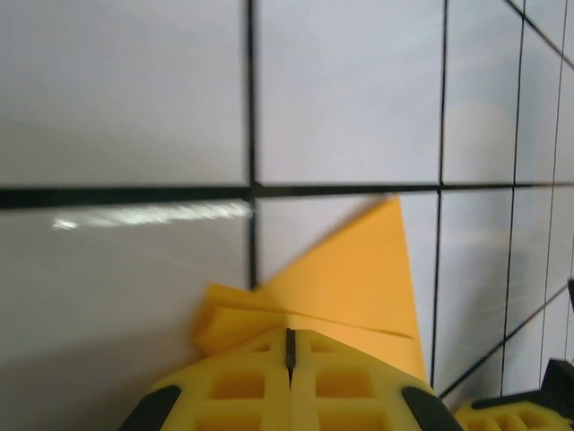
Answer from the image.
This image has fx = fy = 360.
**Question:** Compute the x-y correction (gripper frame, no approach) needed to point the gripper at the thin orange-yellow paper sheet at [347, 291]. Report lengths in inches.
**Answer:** right: 0.7 and up: 0.0

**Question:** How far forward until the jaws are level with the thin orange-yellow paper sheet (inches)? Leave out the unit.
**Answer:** 0.9

